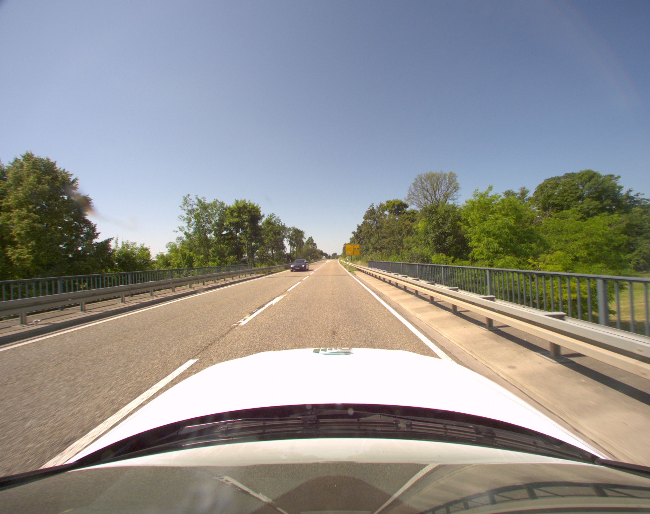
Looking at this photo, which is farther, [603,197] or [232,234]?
[603,197]

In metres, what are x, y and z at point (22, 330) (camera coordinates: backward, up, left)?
(-5.13, -1.56, 6.47)

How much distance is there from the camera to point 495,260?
18480mm

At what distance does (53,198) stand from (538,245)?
40.0 m

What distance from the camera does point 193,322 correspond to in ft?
18.9

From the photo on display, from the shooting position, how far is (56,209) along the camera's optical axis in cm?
1549

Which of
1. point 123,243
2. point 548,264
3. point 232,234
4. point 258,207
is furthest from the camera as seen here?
point 232,234

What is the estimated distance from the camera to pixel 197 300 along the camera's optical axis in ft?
29.7

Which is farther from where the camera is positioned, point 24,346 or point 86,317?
point 86,317

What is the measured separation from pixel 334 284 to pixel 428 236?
15.4 m

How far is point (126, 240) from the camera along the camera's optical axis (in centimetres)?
2207

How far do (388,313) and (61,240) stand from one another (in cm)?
2172

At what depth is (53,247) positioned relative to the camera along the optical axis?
14.5 m

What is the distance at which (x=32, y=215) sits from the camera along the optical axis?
14.2 m

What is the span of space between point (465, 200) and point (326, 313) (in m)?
24.5

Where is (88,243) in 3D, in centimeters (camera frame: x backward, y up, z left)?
(-1846, 91, 1829)

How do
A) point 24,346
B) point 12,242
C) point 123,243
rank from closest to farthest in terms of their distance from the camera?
point 24,346 → point 12,242 → point 123,243

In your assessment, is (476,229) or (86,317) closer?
(86,317)

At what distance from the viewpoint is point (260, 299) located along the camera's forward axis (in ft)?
28.9

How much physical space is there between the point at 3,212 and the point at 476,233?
34.2m

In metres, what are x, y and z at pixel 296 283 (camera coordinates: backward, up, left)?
(-14.35, -1.61, 1.97)

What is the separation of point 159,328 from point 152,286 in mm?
5044

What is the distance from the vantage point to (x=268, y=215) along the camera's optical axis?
59683mm
